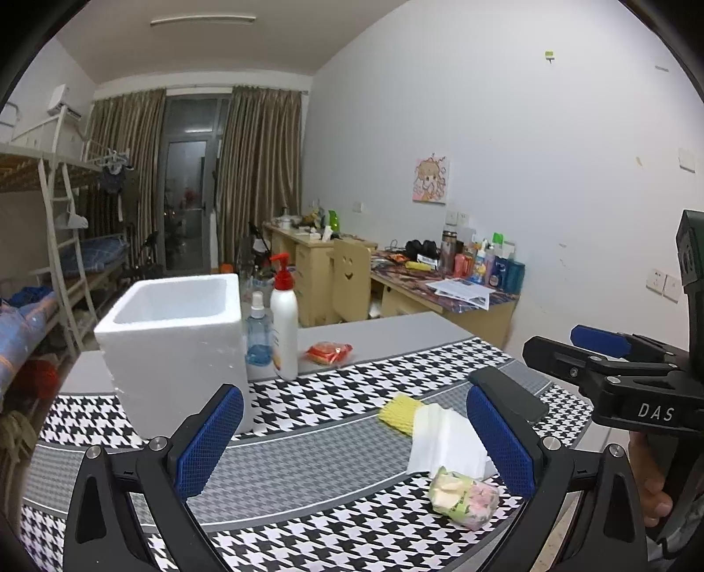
viewer distance to the red snack packet at (x=329, y=352): 18.7 inches.
farther target (the white folded cloth at (x=444, y=440), the green-and-pink tissue pack at (x=464, y=497)): The white folded cloth.
the spot at pixel (x=367, y=361)-the spot at pixel (x=234, y=98) closer to camera: The spot at pixel (x=367, y=361).
distance from the white folded cloth at (x=444, y=440) to the white foam box at (x=176, y=339): 13.0 inches.
